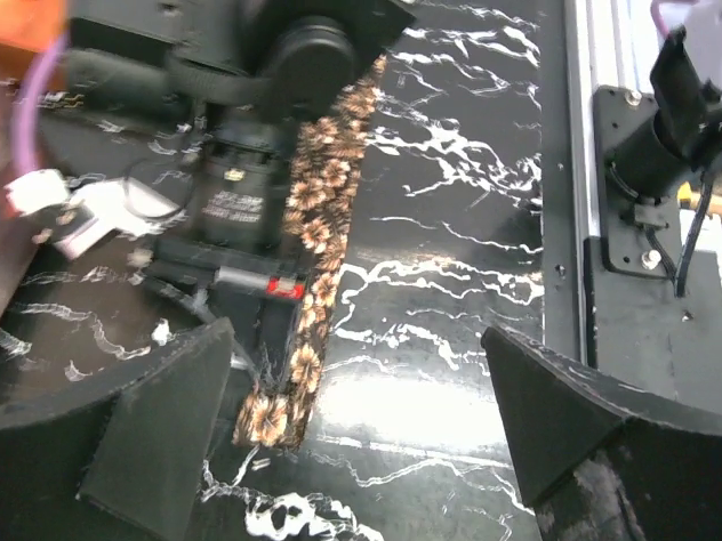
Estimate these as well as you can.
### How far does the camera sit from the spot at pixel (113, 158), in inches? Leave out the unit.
14.6

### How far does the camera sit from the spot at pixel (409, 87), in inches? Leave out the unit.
16.8

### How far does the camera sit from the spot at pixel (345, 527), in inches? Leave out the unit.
11.4

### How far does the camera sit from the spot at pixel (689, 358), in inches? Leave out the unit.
13.7

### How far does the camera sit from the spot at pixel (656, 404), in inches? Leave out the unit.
3.0

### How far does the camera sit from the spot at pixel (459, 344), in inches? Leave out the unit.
13.5

